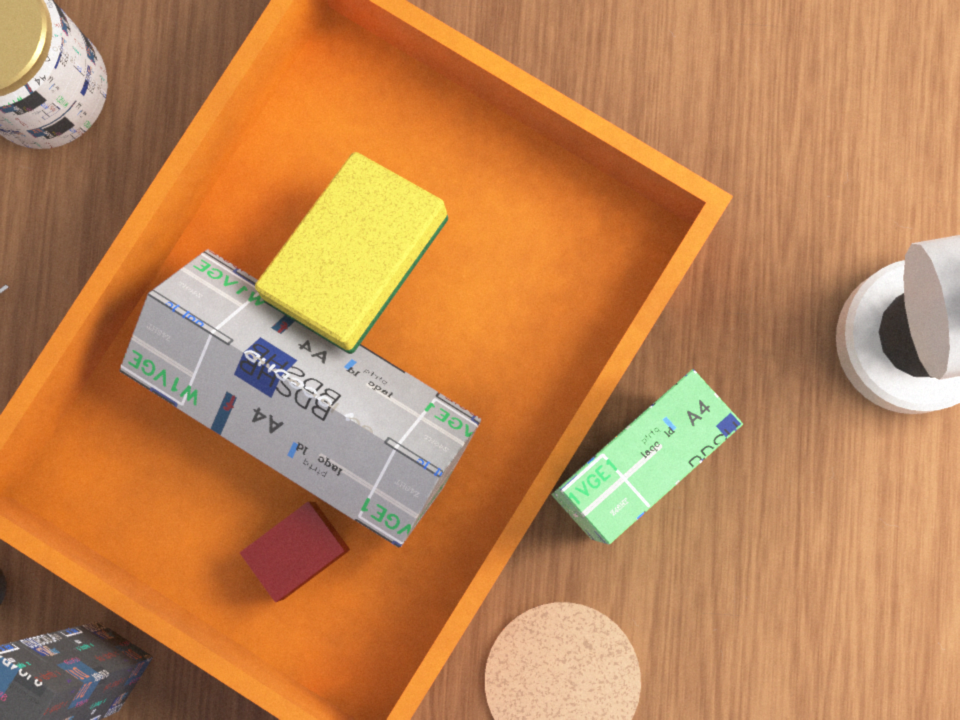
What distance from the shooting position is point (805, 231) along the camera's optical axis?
38.14 inches

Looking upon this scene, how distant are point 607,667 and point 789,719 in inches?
4.61

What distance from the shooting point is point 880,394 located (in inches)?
36.40

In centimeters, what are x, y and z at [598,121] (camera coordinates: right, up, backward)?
(7.1, 14.3, -90.3)

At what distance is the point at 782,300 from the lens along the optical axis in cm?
96.5

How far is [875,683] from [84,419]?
1.723 feet

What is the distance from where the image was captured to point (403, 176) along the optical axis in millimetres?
976

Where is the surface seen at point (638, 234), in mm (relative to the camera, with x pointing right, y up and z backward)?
(102, 81, -968)

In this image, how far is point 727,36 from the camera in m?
0.984

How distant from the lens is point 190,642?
2.878ft

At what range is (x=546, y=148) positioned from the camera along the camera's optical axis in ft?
3.202

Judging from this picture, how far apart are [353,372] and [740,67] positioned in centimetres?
32.4

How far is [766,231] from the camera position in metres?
0.970

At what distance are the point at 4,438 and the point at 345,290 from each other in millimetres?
220
